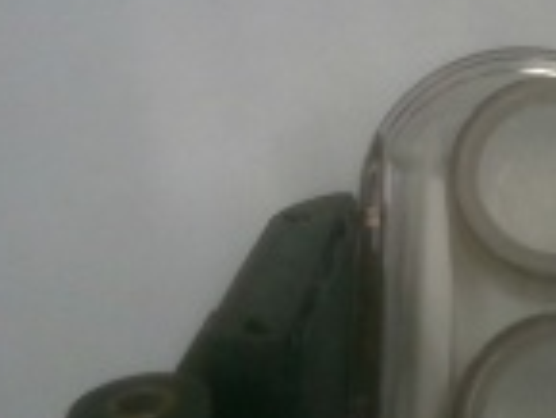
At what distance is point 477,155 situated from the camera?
82 mm

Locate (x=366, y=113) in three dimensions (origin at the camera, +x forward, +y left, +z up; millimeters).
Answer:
(133, -14, 15)

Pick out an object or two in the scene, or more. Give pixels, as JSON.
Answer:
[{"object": "small clear oval case", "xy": [531, 316]}]

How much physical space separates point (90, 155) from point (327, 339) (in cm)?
6.8

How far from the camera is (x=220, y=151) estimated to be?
5.22 inches

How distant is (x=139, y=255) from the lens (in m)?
0.128

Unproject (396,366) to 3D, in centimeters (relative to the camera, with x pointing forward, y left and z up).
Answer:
(7.8, -1.1, -1.5)

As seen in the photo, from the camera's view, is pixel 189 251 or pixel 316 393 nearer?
pixel 316 393

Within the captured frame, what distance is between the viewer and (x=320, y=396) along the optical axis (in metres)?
0.075

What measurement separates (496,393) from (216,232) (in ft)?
0.205

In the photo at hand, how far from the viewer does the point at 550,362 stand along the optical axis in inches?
2.94

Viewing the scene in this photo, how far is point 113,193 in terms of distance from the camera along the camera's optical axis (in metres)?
0.131

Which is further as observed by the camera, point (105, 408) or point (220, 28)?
point (220, 28)

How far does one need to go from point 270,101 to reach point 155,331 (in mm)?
39

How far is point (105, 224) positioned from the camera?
0.130 m

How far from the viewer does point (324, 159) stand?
13.1 cm

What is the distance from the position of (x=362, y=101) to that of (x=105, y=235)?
0.144ft
